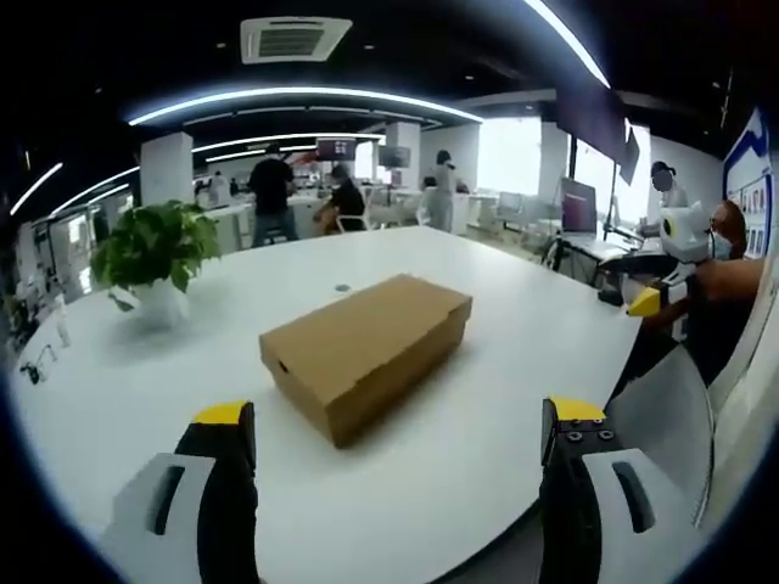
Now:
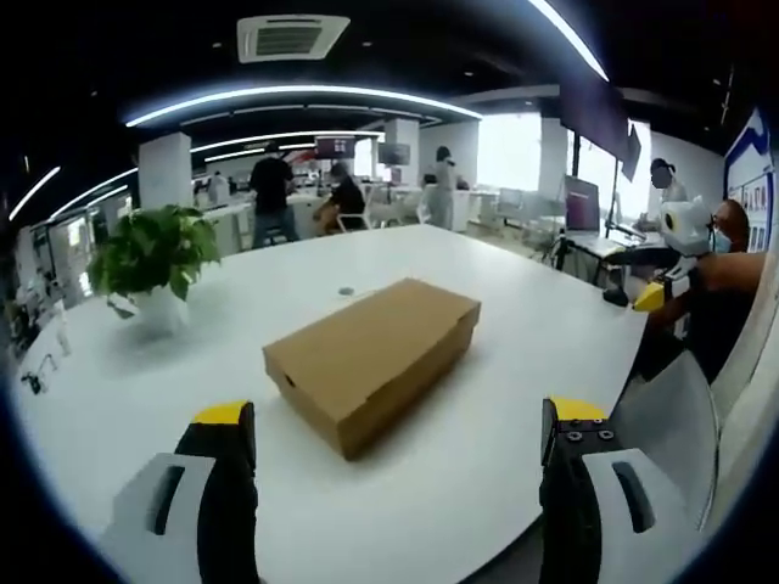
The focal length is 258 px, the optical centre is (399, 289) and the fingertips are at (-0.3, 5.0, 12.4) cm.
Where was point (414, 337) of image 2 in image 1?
[405, 328]
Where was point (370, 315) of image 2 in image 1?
[364, 307]
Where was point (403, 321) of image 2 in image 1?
[395, 313]
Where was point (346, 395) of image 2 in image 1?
[336, 381]
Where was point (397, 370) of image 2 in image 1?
[387, 356]
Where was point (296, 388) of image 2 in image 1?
[289, 374]
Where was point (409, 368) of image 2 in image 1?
[400, 354]
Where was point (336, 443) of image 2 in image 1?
[326, 429]
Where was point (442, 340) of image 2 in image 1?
[433, 330]
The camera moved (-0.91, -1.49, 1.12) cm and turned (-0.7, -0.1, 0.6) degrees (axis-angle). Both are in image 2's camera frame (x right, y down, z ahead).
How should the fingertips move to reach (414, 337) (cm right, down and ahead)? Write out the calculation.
Match in image 1: (405, 328)
Lens distortion: too large to triangulate
Depth by eye ≈ 32.3 cm
Right of the camera ≈ 2.0 cm
Down from the camera ≈ 6.1 cm
From the fingertips = (right, down, depth) - fingertips = (2.0, 6.1, 32.3) - (-0.3, 5.0, 12.4) = (2.3, 1.1, 19.9) cm
Between the fingers? no
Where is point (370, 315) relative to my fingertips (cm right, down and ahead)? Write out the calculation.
Match in image 1: (364, 307)
Lens distortion: small
With the camera's turn undone = (364, 307) rotated by (0.7, 0.1, -0.6) degrees = (365, 304)
Parallax in y = 304 - 315 = -11 px
Pixels from centre = 304 - 289 = 15 px
Depth = (focal length · move down - pixels from centre · move ahead) / parallax = (258 · (-1.49) - 15 · 1.12) / (-11) = (-384.42 - 16.8) / (-11) = -401.22 / (-11) = 36.5 cm
Right of the camera = (x - centre x) · depth / focal length = (370 - 399) · 36.5 / 258 = -4.1 cm
Down from the camera = (y - centre y) · depth / focal length = (315 - 289) · 36.5 / 258 = 3.7 cm
From the fingertips = (right, down, depth) - fingertips = (-4.1, 3.7, 36.5) - (-0.3, 5.0, 12.4) = (-3.8, -1.3, 24.1) cm
Between the fingers? no
